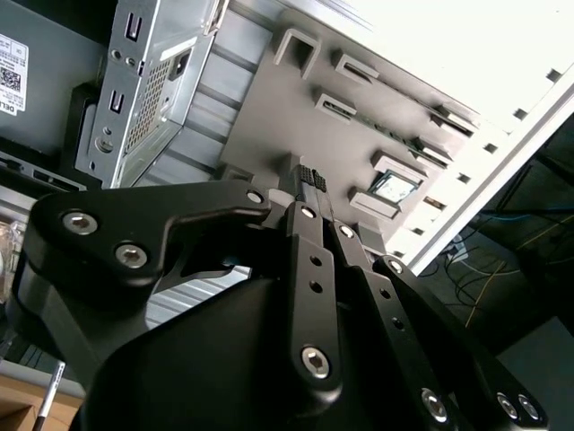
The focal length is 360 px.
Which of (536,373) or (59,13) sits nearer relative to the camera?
(59,13)

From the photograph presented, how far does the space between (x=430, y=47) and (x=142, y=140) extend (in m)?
0.26

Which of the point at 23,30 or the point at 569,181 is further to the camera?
the point at 569,181

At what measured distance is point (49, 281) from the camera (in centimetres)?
7.0

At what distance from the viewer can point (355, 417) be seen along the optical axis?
0.221 ft

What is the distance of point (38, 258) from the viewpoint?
0.07 m

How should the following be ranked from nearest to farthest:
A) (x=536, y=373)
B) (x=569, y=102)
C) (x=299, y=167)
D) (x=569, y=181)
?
(x=299, y=167)
(x=569, y=102)
(x=569, y=181)
(x=536, y=373)

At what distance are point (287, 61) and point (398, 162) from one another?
0.480 ft

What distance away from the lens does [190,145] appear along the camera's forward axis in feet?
1.23

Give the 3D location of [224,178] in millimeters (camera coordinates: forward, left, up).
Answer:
(358, 62, 36)

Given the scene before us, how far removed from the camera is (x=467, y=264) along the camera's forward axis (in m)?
1.48

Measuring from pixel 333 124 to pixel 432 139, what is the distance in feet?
0.33

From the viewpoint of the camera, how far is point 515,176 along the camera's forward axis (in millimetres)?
1249

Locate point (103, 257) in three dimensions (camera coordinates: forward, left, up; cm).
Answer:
(6.8, 3.5, -0.8)

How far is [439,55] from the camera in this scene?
317mm

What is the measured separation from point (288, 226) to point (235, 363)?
2.18 inches

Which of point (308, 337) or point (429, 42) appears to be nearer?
point (308, 337)

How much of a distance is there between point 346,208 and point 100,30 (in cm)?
28.7

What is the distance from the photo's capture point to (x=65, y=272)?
0.07 meters

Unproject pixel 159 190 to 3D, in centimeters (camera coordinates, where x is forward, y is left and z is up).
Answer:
(9.4, 3.4, 0.6)

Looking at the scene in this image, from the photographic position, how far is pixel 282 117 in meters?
0.35

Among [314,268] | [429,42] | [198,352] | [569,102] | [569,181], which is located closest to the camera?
[198,352]

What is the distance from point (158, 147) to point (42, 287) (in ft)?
0.81
